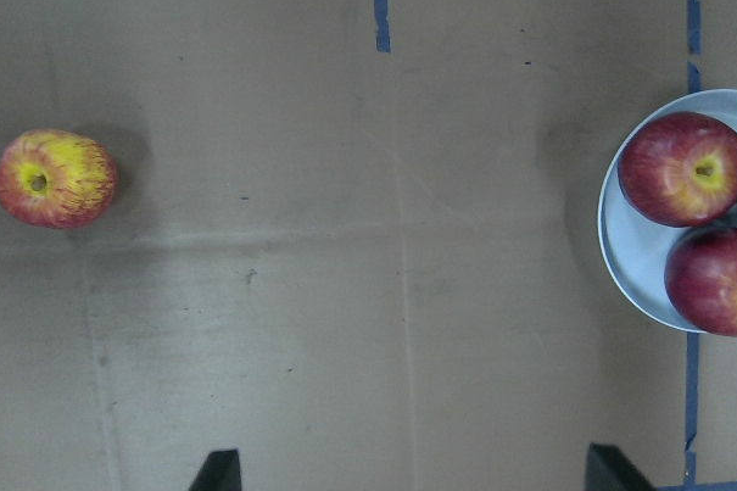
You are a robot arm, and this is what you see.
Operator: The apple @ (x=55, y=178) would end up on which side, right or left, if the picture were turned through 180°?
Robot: right
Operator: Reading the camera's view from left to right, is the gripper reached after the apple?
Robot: yes
